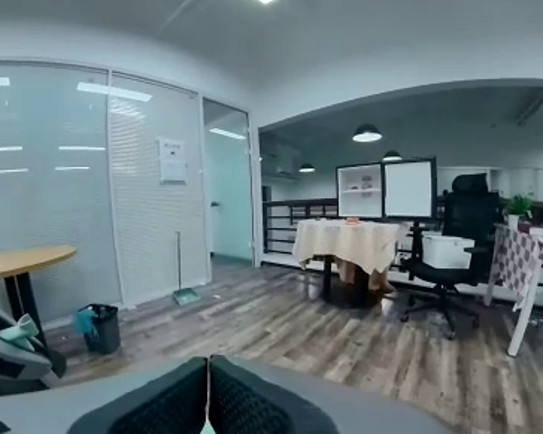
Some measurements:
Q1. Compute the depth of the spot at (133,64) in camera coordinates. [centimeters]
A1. ~191.8 cm

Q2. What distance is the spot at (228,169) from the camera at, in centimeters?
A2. ~349.5 cm

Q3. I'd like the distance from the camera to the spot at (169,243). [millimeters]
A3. ~2202 mm

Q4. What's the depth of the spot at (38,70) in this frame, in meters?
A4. ~1.141 m

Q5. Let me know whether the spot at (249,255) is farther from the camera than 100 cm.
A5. yes

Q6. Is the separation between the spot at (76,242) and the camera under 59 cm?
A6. no

